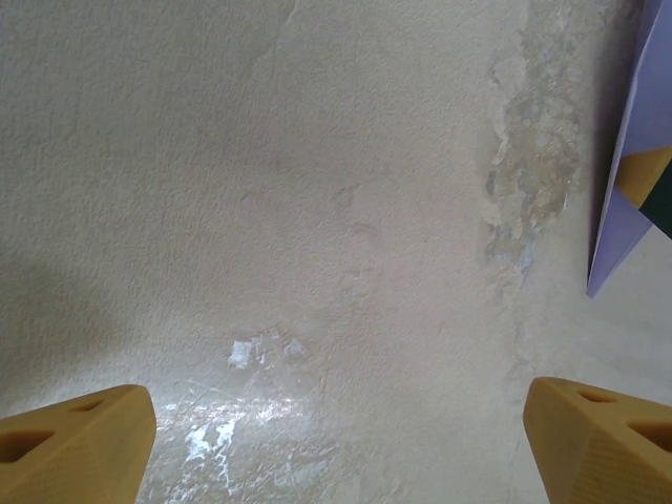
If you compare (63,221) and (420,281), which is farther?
(420,281)

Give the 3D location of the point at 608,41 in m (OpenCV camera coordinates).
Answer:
(0.153, -0.115, 0.223)

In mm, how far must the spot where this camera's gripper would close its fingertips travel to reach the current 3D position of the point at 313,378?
59

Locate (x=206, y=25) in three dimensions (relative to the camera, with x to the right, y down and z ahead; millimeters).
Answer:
(-33, -60, 108)

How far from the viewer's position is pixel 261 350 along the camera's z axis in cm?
13.6

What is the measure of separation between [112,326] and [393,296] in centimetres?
10.1

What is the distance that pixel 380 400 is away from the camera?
0.567 feet

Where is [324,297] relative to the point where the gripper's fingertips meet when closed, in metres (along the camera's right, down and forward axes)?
(-0.003, -0.017, 0.053)

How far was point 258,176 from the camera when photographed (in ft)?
0.408

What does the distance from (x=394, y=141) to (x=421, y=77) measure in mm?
27

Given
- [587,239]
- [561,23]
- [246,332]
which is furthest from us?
[587,239]

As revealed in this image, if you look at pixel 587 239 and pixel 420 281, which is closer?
pixel 420 281

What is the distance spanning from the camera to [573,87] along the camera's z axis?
0.698 ft

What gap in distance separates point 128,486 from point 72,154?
2.98 inches

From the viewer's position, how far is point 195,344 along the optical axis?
123 mm

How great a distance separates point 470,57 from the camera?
0.545 ft

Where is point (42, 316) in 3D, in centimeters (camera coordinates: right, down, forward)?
(-7.1, 1.6, 9.9)

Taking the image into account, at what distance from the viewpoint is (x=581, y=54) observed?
0.692ft

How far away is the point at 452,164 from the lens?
0.171 metres

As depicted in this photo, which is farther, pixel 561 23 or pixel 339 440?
pixel 561 23

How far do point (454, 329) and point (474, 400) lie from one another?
0.162ft

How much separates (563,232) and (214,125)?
0.205 m

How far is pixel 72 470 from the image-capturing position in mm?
68

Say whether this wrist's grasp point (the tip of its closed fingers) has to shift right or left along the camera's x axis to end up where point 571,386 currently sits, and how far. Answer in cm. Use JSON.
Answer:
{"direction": "right", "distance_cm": 4.9}

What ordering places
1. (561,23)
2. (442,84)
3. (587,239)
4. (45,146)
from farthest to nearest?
1. (587,239)
2. (561,23)
3. (442,84)
4. (45,146)

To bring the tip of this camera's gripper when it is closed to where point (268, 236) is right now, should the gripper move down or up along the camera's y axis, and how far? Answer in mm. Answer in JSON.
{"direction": "up", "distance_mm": 38}

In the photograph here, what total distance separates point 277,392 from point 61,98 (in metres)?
0.107
